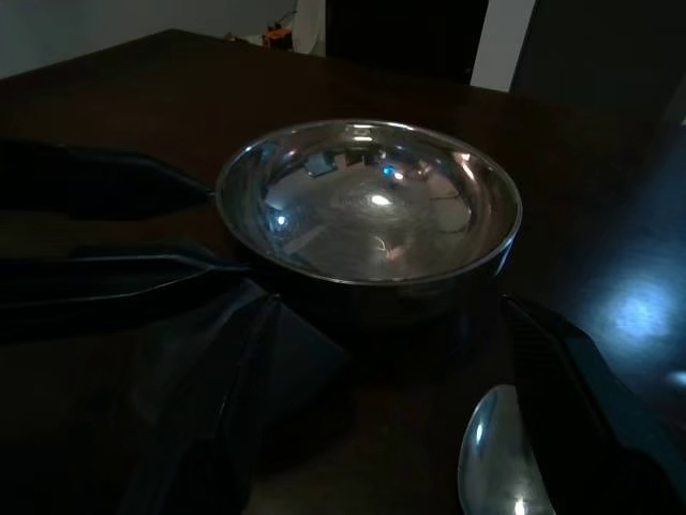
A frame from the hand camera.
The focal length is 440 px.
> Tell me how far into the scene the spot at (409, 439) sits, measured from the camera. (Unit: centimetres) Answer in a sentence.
The spot at (409, 439) lies at roughly 18.3 cm from the camera.
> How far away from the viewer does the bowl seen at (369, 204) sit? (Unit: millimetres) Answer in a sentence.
The camera sees the bowl seen at (369, 204) at a depth of 260 mm.
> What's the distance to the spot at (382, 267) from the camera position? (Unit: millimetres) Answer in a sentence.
From the lens, the spot at (382, 267) is about 226 mm away.
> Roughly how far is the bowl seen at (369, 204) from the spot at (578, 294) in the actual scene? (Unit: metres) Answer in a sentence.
The segment joining the bowl seen at (369, 204) and the spot at (578, 294) has a length of 0.137 m.
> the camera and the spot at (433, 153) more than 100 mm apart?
Yep
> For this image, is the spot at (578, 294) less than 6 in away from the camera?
Nope
